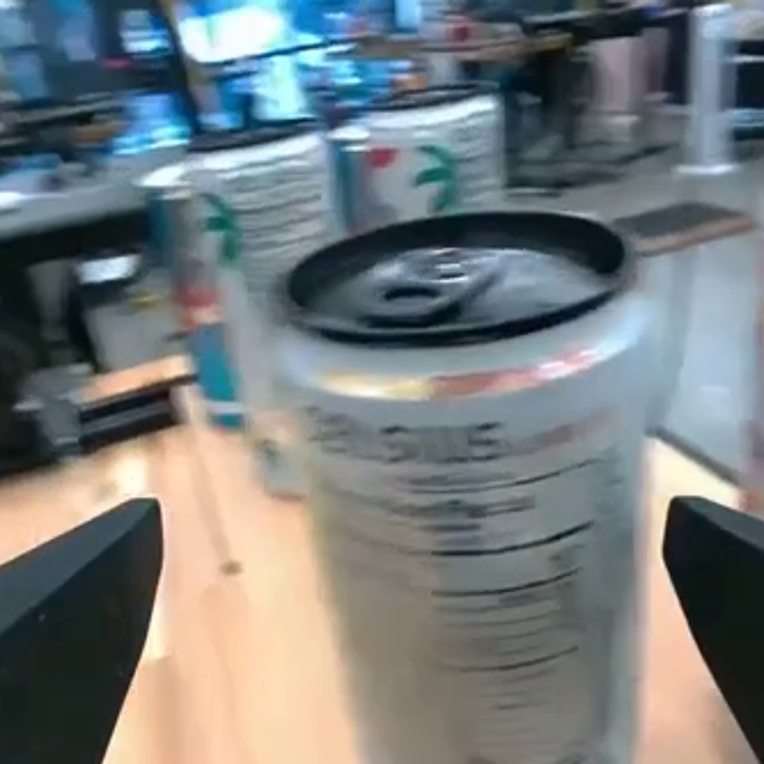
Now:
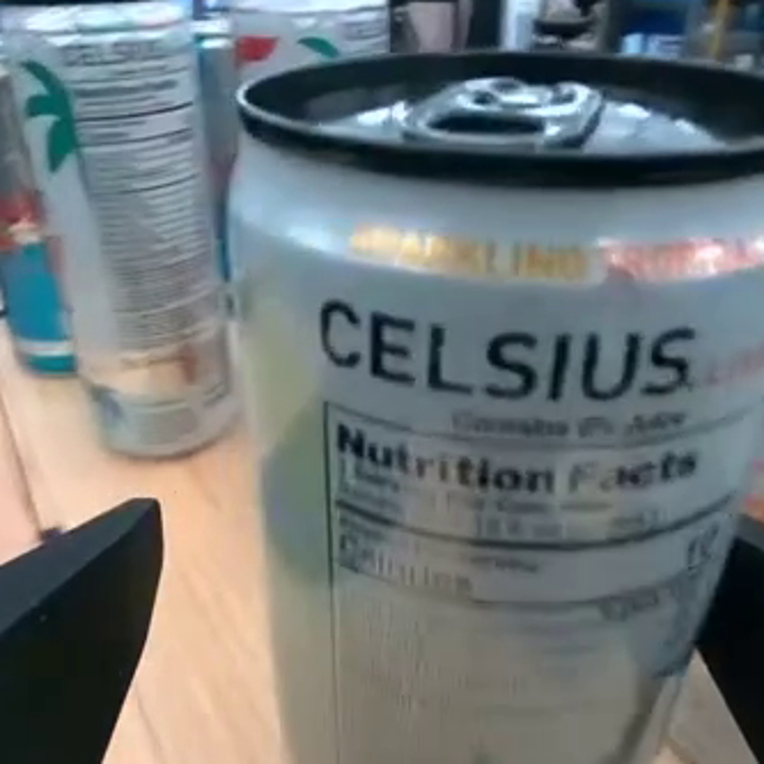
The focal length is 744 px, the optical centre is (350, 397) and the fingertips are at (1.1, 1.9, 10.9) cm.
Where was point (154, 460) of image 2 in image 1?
[295, 498]
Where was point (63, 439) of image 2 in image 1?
[235, 482]
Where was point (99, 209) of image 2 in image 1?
[257, 301]
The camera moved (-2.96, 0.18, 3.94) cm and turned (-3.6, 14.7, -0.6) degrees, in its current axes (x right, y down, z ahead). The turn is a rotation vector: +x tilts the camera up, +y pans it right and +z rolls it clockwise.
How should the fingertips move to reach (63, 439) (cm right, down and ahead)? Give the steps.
Match in image 1: (235, 482)
Lens distortion: small, but there's too little parallax to triangulate reliably
Estimated depth: about 29.4 cm
Right of the camera = (x - centre x) * depth / focal length = (63 - 350) * 29.4 / 744 = -11.3 cm
Down from the camera = (y - centre y) * depth / focal length = (439 - 397) * 29.4 / 744 = 1.7 cm
From the fingertips = (right, down, depth) - fingertips = (-11.3, 1.7, 29.4) - (1.1, 1.9, 10.9) = (-12.4, -0.2, 18.5) cm
Between the fingers? no
